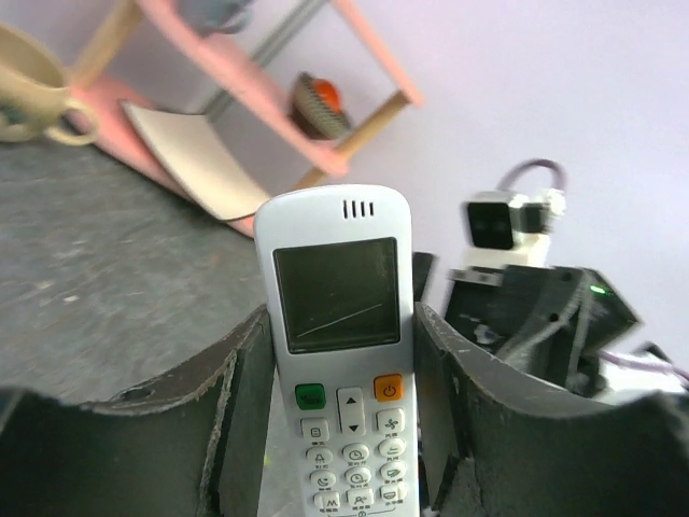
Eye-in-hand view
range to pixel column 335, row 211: 12.0 cm
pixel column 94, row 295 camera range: 40.9 cm
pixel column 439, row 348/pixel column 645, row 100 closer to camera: Pixel column 439, row 348
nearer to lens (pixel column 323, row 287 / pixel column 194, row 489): Pixel column 194, row 489
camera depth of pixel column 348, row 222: 12.1 cm
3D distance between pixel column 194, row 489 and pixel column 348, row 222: 7.6 cm
